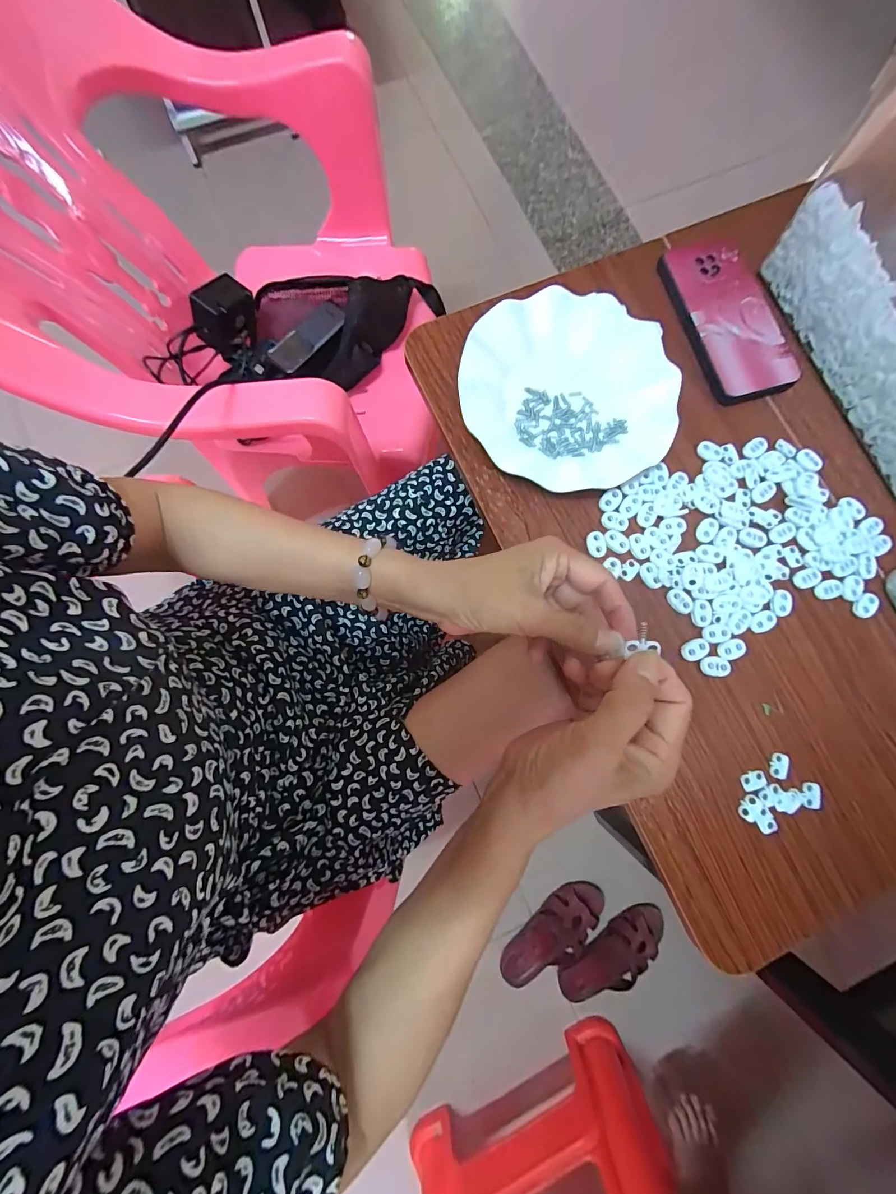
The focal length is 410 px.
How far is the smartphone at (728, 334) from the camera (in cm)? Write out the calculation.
Opposite edges: (694, 245), (763, 397)
Actual size across the view ≈ 15.7 cm
Size in pixels = √((763 - 694)² + (397 - 245)²) = 167 px
Distance = focal length × actual size / size in pixels = 410 × 15.7 / 167 = 38.5 cm
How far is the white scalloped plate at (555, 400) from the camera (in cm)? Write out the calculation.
Opposite edges: (457, 388), (681, 388)
Actual size across the view ≈ 19.6 cm
Size in pixels = 681 - 457 = 224 px
Distance = focal length × actual size / size in pixels = 410 × 19.6 / 224 = 35.9 cm
